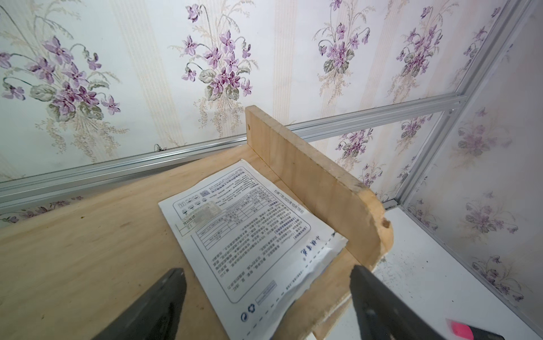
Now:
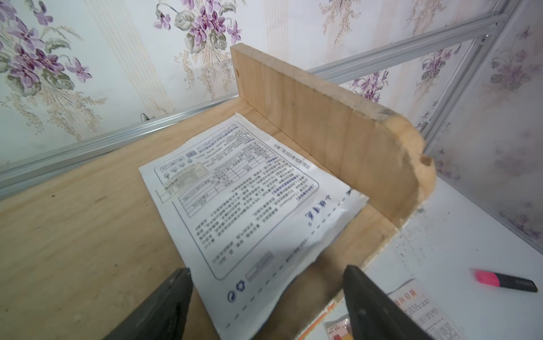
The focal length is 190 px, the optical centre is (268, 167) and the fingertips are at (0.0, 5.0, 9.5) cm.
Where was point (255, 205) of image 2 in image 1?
[261, 242]
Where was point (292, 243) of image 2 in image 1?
[291, 274]
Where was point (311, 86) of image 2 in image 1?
[308, 155]
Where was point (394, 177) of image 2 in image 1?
[364, 232]
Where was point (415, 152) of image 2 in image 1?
[378, 217]
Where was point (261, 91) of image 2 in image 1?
[267, 146]
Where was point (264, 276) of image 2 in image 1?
[270, 300]
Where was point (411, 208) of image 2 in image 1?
[377, 258]
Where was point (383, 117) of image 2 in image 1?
[358, 189]
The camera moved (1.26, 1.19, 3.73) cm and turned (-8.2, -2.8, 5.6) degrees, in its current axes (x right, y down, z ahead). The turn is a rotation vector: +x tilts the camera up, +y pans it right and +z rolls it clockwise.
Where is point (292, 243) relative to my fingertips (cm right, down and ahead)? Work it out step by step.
Match in image 1: (291, 274)
Lens distortion: small, but non-square pixels can throw off triangulation
Depth ≈ 10.7 cm
Right of the camera ≈ 1.4 cm
Down from the camera ≈ 4.0 cm
Offset = (right, down, depth) - fingertips = (1.4, 4.0, 10.7) - (0.0, 5.0, 9.5) = (1.4, -1.0, 1.2) cm
Between the fingers? no
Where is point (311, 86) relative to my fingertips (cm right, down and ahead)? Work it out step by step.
Match in image 1: (308, 155)
Lens distortion: small, but non-square pixels can throw off triangulation
Depth ≈ 12.3 cm
Right of the camera ≈ 2.8 cm
Down from the camera ≈ -4.9 cm
Offset = (right, down, depth) - fingertips = (2.8, -4.9, 12.3) - (0.0, 5.0, 9.5) = (2.8, -9.9, 2.8) cm
Between the fingers? no
